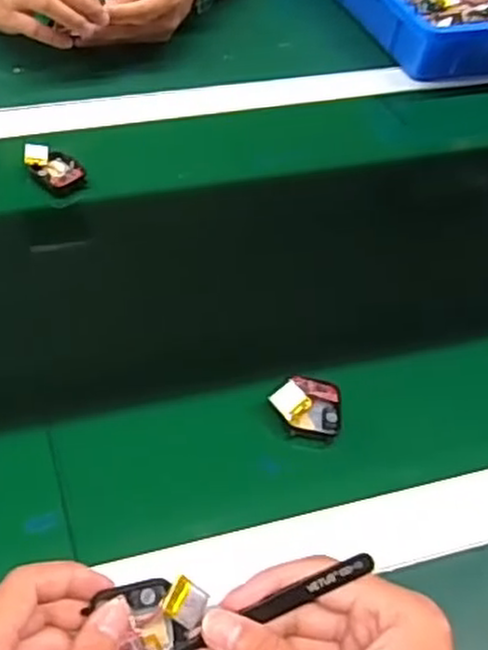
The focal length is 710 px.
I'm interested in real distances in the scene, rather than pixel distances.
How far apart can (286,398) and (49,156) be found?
30.3 cm

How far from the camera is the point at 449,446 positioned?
0.488 meters

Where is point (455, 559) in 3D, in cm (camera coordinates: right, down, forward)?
(11.1, 12.8, 42.4)

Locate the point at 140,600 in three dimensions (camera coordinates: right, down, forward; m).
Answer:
(-0.052, 0.131, 0.342)

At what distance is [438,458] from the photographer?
0.483 meters

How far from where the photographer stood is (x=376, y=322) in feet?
4.868

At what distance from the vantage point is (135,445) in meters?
0.503

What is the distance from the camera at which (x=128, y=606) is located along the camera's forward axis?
0.338 meters

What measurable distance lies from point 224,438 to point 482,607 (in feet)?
0.590

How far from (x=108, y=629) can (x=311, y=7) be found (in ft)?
2.490

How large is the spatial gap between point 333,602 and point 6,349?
0.866m

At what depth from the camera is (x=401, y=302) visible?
1472mm

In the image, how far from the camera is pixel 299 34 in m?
0.812

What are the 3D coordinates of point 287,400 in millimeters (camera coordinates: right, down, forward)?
(23, 47, 468)

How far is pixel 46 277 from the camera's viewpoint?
3.669ft

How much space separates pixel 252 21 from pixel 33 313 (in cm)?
57.0

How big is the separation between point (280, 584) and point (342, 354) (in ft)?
3.842

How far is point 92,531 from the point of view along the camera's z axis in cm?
48.3
